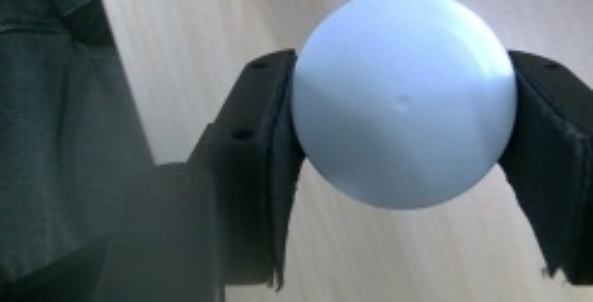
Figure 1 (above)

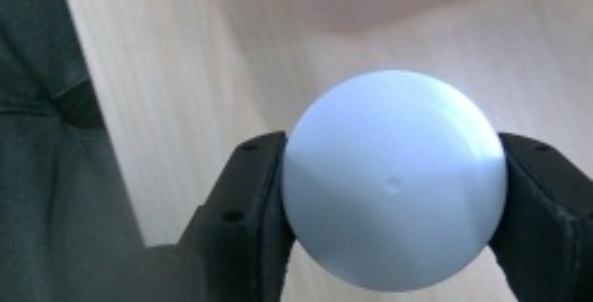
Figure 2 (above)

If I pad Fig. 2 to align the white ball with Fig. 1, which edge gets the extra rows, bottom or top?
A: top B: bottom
B
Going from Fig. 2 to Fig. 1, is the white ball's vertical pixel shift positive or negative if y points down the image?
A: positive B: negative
B
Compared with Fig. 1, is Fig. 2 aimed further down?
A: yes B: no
B
